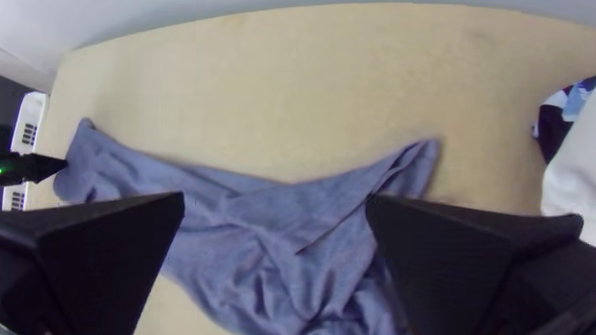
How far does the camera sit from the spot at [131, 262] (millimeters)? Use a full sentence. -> The depth of the spot at [131, 262] is 69 millimeters.
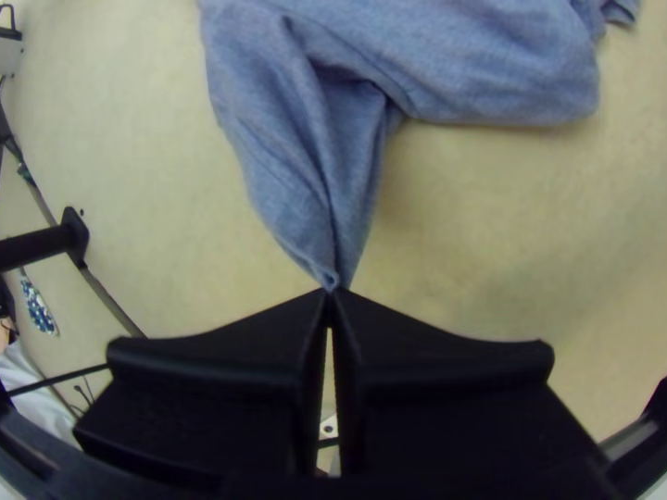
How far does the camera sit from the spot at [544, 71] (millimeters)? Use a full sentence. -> The depth of the spot at [544, 71] is 105 millimeters.
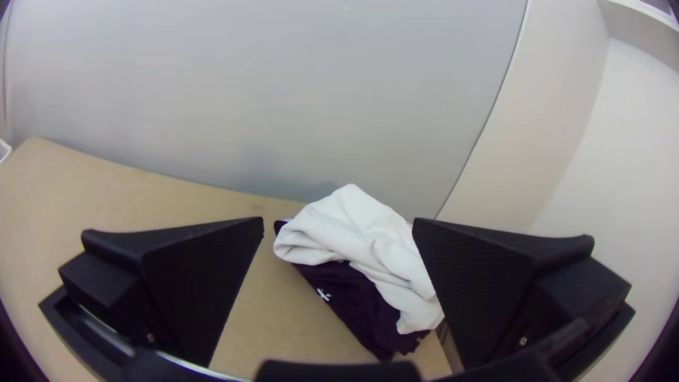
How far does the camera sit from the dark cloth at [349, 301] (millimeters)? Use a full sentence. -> The depth of the dark cloth at [349, 301] is 316 millimeters.
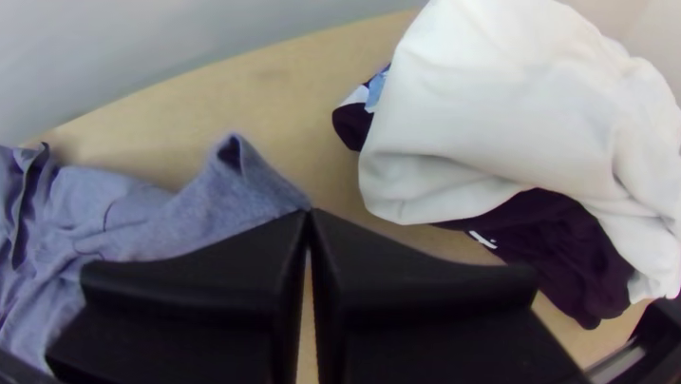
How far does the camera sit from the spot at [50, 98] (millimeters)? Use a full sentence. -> The depth of the spot at [50, 98] is 284 millimeters.
